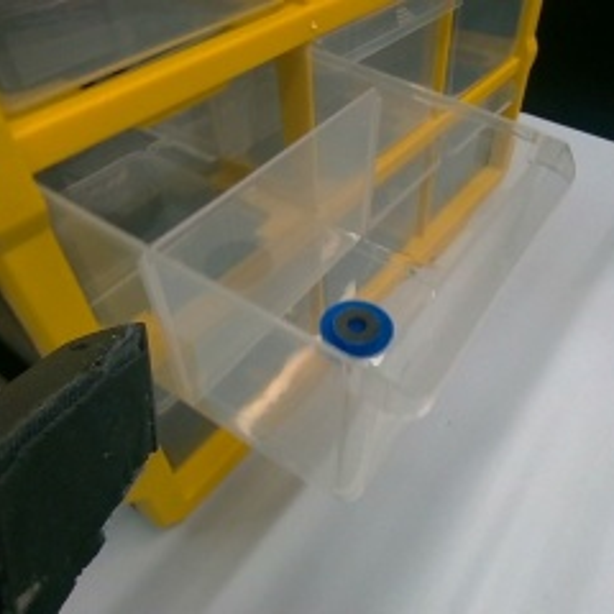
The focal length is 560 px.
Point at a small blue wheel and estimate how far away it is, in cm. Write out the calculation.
Position in the image: (354, 323)
Edges: (321, 330), (392, 330)
Apparent size = 392 - 321 = 71 px
Actual size ≈ 2.8 cm
Distance from the camera = focal length * actual size / apparent size = 560 * 2.8 / 71 = 22.1 cm
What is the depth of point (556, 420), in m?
0.341
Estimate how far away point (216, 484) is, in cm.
29.7
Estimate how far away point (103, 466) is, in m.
0.073
